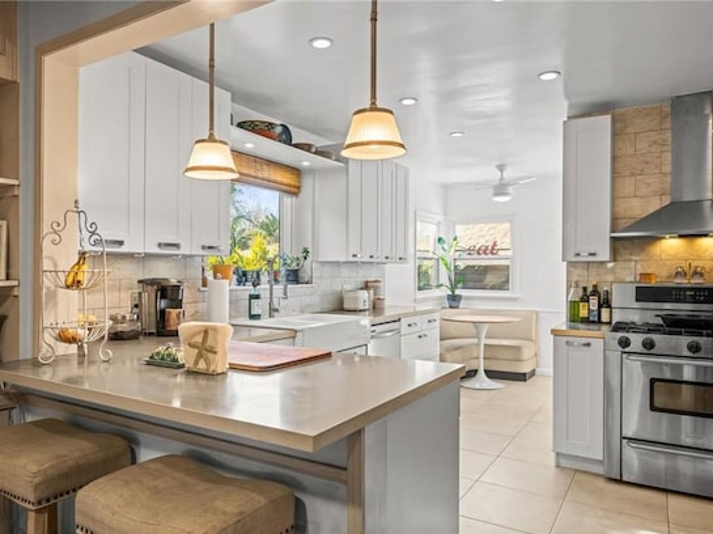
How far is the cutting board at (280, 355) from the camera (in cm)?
203.1
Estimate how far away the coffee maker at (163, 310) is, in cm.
294.3
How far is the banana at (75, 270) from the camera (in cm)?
199.8
